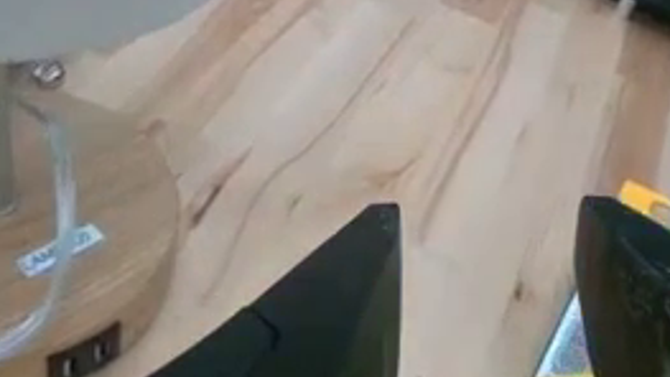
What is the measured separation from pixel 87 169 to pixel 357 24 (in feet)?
0.766

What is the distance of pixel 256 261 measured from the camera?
0.397 meters

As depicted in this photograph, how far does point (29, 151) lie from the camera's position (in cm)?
36.7

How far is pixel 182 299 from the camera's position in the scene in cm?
37.6

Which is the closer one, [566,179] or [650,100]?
[566,179]

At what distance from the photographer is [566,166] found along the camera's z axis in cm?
48.5

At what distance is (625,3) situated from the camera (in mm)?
622

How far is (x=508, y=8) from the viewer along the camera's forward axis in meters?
0.595

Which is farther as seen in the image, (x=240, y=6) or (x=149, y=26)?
(x=240, y=6)

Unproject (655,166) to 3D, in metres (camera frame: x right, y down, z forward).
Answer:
(0.202, -0.013, 0.503)

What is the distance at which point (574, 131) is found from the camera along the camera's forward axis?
1.672ft

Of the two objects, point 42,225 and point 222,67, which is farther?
point 222,67

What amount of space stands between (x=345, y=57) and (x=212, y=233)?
0.536 ft

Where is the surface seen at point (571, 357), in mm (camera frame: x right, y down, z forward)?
(108, 76, 375)

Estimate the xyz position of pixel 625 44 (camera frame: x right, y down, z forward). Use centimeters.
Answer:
(21.9, -10.8, 59.7)

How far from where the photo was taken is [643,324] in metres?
0.082

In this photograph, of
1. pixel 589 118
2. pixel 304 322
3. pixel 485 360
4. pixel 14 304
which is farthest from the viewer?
pixel 589 118

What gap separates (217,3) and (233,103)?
3.61 inches

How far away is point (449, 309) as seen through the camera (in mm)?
399

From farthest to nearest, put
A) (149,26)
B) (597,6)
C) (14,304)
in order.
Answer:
1. (597,6)
2. (14,304)
3. (149,26)

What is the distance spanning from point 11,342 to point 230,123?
0.189m

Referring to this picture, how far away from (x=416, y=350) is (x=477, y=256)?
0.225 feet

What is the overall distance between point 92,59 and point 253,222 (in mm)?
140
